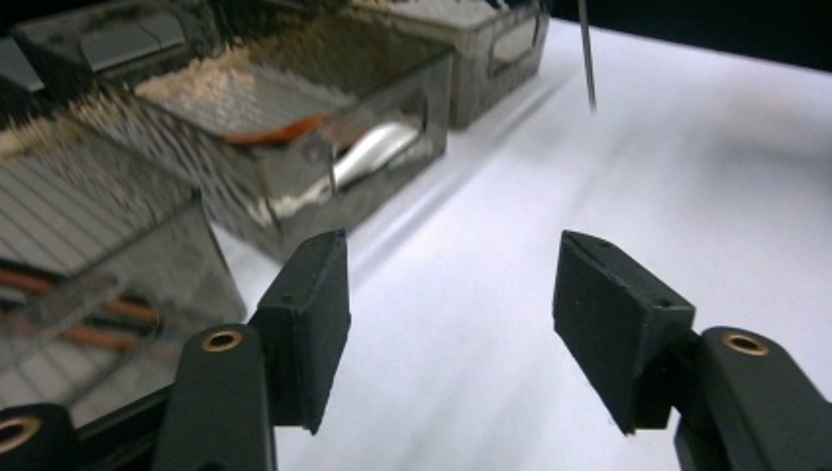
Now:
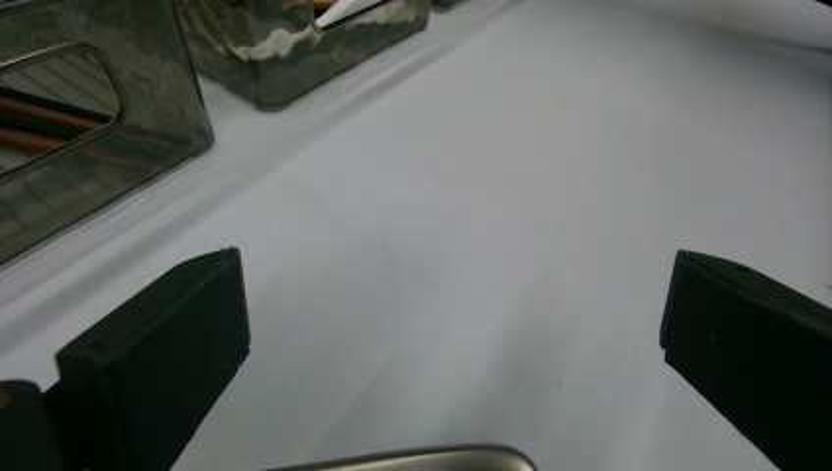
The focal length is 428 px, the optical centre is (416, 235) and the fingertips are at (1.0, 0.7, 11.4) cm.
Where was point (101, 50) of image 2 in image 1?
[143, 284]
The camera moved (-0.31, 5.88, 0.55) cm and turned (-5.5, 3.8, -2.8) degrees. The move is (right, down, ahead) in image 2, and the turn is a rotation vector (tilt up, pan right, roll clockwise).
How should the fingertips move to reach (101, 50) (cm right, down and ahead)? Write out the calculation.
Match in image 1: (143, 284)
Lens distortion: small
Without the rotation = (143, 284) rotated by (5.5, -3.8, 2.8) degrees = (102, 229)
Disparity in y = 229 − 50 = 179 px
Pixels from centre = 229 − 235 = -6 px
Depth = (focal length × move down − pixels from centre × move ahead) / disparity = (428 × 5.88 − (-6) × 0.55) / 179 = (2516.64 − (-3.3)) / 179 = 2519.94 / 179 = 14.1 cm
Right of the camera ≈ -10.5 cm
Down from the camera ≈ -6.2 cm
From the fingertips = (right, down, depth) − fingertips = (-10.5, -6.2, 14.1) − (1.0, 0.7, 11.4) = (-11.5, -6.9, 2.7) cm
Between the fingers? no
